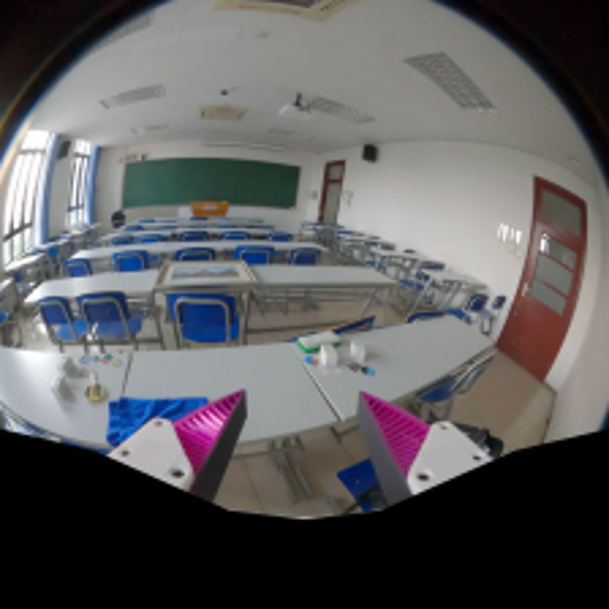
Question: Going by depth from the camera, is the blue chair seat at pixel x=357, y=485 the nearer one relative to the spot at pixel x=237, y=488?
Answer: yep

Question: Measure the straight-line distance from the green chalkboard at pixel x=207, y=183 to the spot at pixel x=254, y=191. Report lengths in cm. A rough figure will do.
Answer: Roughly 148cm in a straight line.

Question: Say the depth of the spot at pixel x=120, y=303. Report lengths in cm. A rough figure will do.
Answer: The depth is 102cm.

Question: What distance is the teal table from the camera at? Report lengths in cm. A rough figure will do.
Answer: I can't see the teal table here.

